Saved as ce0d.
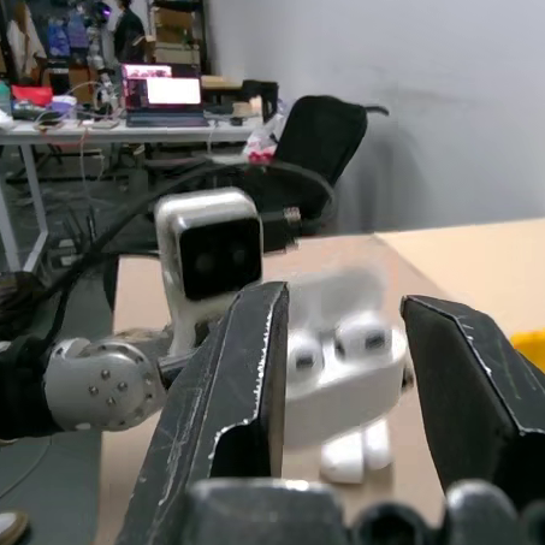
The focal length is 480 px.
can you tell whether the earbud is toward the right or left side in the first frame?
right
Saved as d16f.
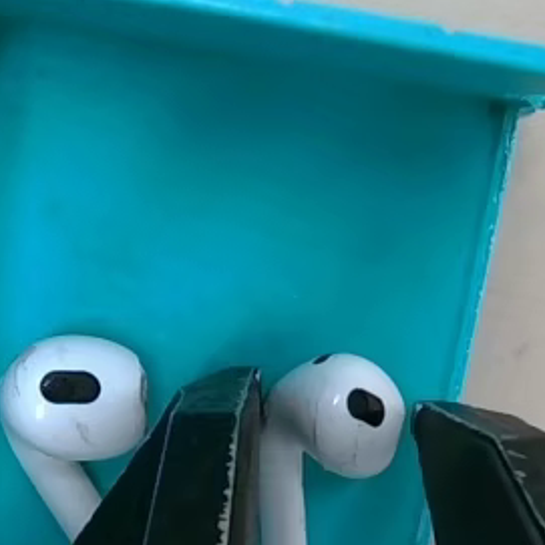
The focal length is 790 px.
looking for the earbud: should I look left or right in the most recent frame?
left
